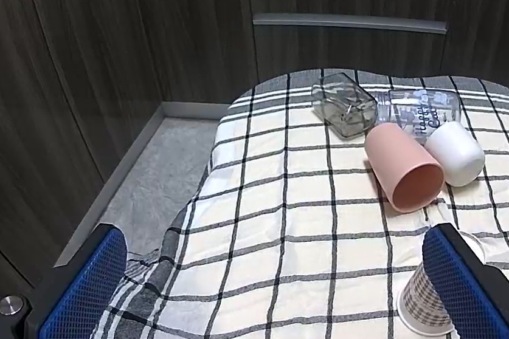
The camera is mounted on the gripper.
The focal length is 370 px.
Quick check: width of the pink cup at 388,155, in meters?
0.066 m.
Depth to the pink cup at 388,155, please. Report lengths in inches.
16.9 in.
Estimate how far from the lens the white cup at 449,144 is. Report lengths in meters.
0.437 m.
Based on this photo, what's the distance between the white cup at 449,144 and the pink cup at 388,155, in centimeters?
8.8 cm.
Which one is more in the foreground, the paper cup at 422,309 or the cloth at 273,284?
The paper cup.
